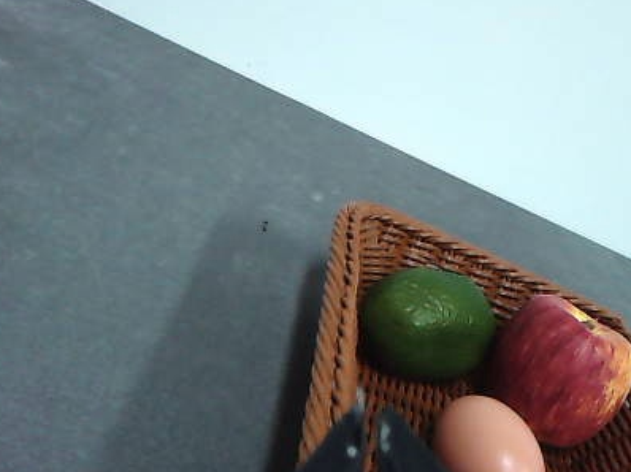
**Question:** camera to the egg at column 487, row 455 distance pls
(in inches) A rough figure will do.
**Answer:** approx. 11 inches

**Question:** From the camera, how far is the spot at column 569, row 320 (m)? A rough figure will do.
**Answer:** approx. 0.35 metres

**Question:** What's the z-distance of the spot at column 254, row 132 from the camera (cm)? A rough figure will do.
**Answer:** approx. 62 centimetres

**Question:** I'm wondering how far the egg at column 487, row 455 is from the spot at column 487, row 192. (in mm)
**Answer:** approx. 505 millimetres

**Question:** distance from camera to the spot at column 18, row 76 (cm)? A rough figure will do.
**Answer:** approx. 52 centimetres

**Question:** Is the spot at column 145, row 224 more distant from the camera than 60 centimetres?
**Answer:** nope

